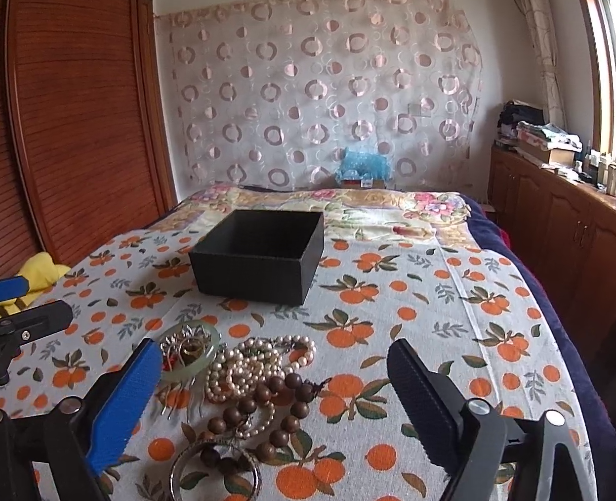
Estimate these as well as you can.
please estimate depth for the pearls seen at (257, 363)
A) 9.0 inches B) 14.5 inches C) 23.3 inches
A)
distance from camera to the wooden beads seen at (271, 403)?
A) 14.2 inches B) 8.2 inches
B)
Depth to point (76, 329), please.
A) 10.9 inches B) 17.6 inches
A)
Between the pearls seen at (257, 363) and the wooden beads seen at (271, 403), what's the distance?
A) 1.4 inches B) 2.9 inches
A)
Quick check: how far is point (76, 329) from point (392, 21)?
A) 149.7 inches B) 90.2 inches
B)
